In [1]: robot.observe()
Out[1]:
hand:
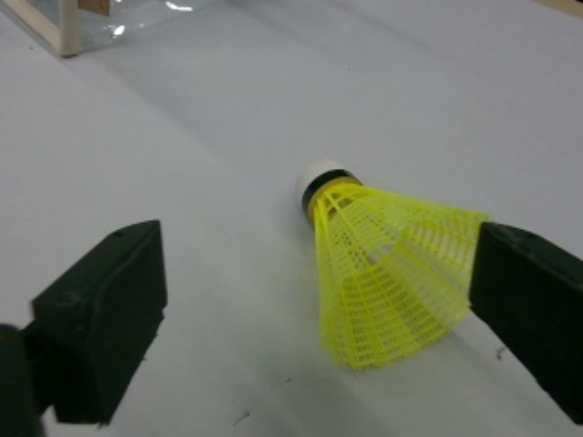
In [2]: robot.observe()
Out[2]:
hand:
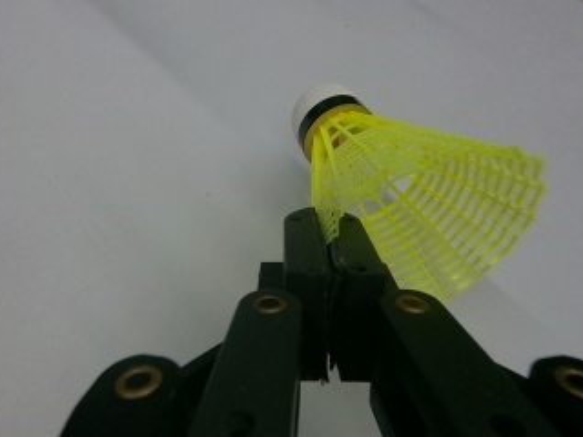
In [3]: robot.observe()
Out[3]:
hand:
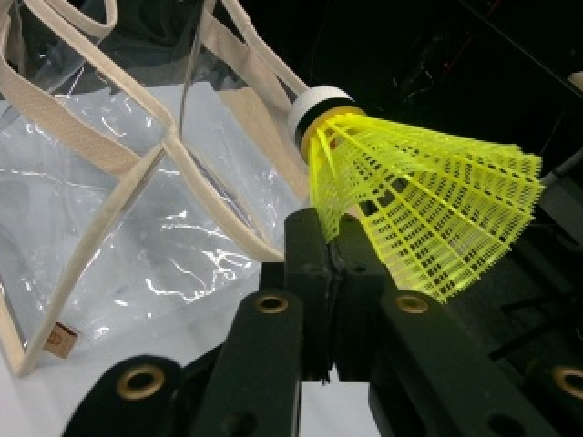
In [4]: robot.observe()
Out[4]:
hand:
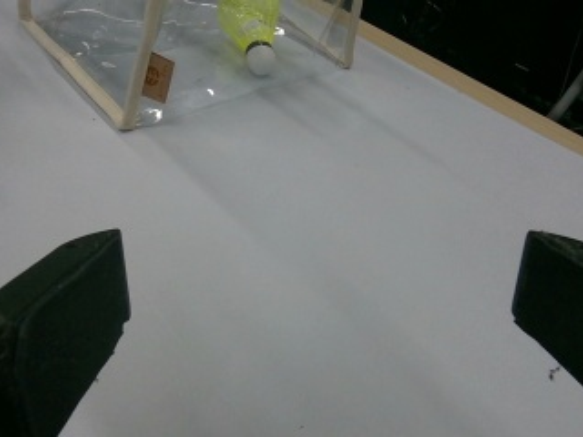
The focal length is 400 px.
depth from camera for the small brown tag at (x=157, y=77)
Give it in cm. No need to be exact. Approx. 28 cm.
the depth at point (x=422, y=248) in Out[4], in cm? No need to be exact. Approx. 25 cm.
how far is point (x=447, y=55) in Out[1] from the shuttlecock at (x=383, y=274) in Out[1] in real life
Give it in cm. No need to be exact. Approx. 18 cm.
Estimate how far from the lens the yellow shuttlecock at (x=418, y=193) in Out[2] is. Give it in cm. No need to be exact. Approx. 13 cm.
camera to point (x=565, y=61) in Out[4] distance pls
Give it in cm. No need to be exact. Approx. 147 cm.
